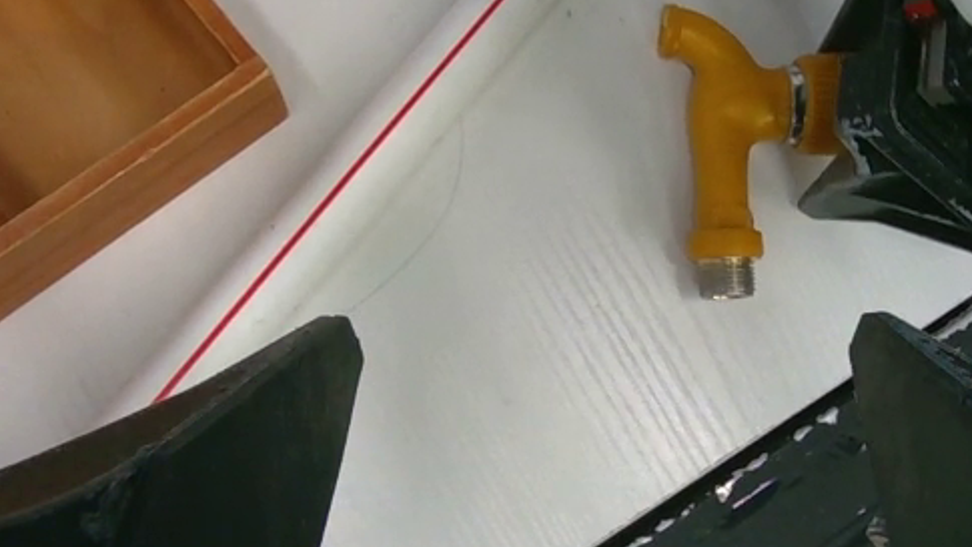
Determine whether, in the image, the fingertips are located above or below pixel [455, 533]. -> above
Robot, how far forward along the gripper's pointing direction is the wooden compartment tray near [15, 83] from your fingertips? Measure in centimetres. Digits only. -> 13.0
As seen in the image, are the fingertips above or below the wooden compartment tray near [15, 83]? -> below
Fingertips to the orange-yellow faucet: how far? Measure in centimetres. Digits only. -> 17.9
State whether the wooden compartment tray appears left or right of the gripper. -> left
